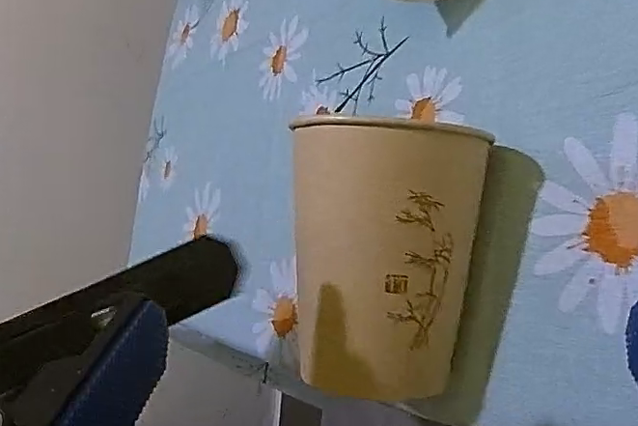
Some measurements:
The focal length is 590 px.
**Question:** Give me the depth of the brown paper cup. No need to be exact. Tell me briefly.
**Answer:** From where the picture was taken, the brown paper cup is about 177 millimeters away.

**Question:** For my lab report, what is the width of the brown paper cup? No need to be exact. Tell me briefly.
**Answer:** In reality, the brown paper cup is 56 millimeters wide.

